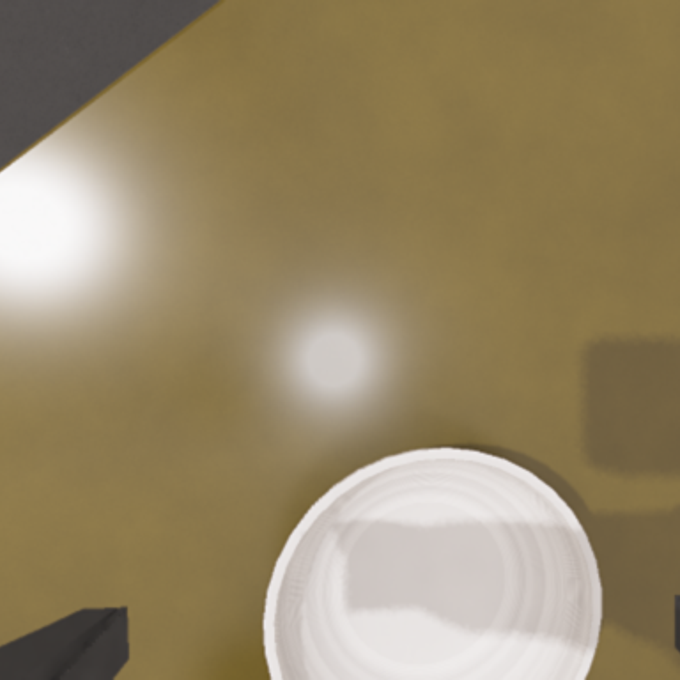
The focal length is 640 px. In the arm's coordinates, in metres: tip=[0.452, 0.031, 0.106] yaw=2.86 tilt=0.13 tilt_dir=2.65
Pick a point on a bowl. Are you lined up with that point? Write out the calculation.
Bowl: pixel (434, 578)
Going straight down, the gripper lands at: (361, 482)
Offset right in the picture: about 0.027 m
Offset up in the picture: about -0.040 m
Picture right, in the arm's axes = (cos(yaw), sin(yaw)) = (cos(2.86), sin(2.86)) = (-0.961, 0.278)
Picture up, in the arm's axes = (-sin(yaw), cos(yaw)) = (-0.278, -0.961)
Move = offset right * picture right + offset up * picture up = 0.027 * (-0.961, 0.278) + (-0.040) * (-0.278, -0.961) = (-0.015, 0.046) m
Goal = tip + move = (0.452, 0.031) + (-0.015, 0.046) = (0.437, 0.077) m
Length of the move = sqrt((-0.015)^2 + 0.046^2) = 0.048 m
Lined up (within 0.02 m)? 0.048 >= 0.02, so no
